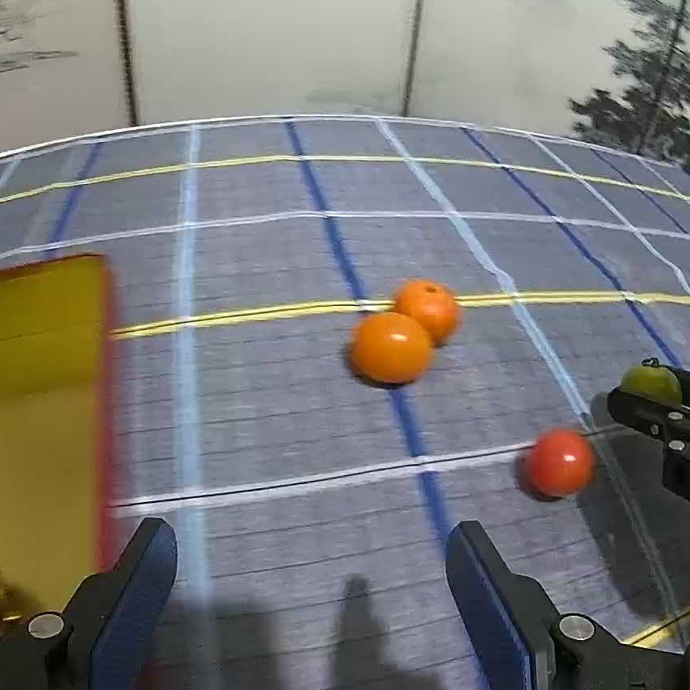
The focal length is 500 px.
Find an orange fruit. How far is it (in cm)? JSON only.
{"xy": [389, 350], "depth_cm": 22.9}
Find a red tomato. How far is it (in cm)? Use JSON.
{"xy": [559, 463], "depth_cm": 19.3}
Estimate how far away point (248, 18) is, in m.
0.639
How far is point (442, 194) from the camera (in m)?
0.390
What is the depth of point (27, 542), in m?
0.182
